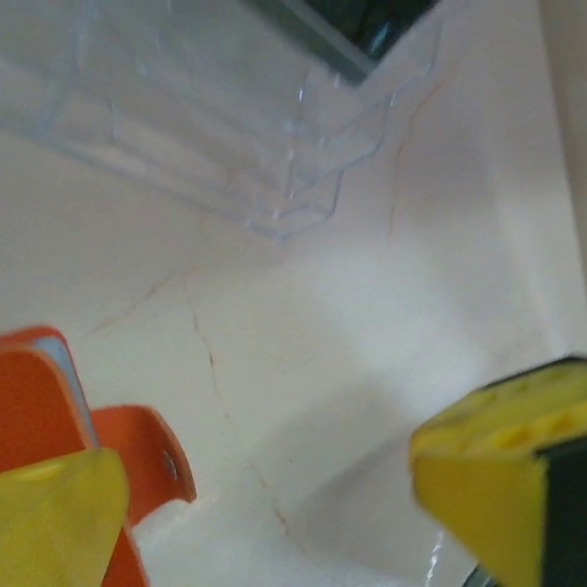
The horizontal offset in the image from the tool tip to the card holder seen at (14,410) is 91 mm to the left.
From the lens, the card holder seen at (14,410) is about 123 mm away.
